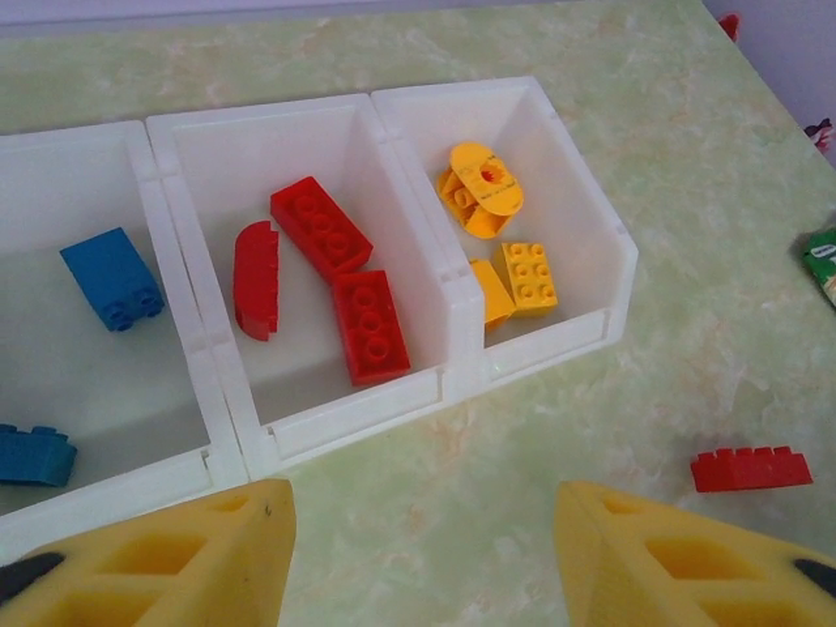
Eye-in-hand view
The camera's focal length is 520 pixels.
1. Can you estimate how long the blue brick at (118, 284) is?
48 millimeters.
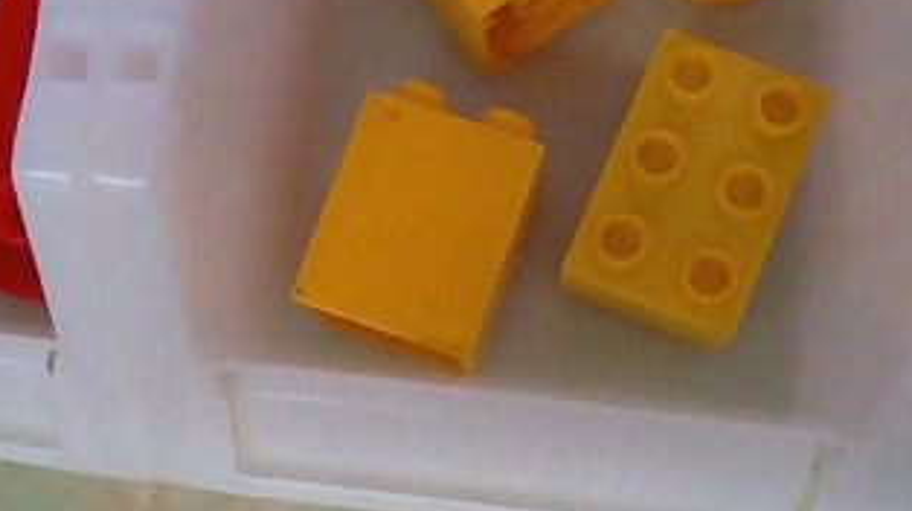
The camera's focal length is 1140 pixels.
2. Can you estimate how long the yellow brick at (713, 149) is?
50 millimeters.
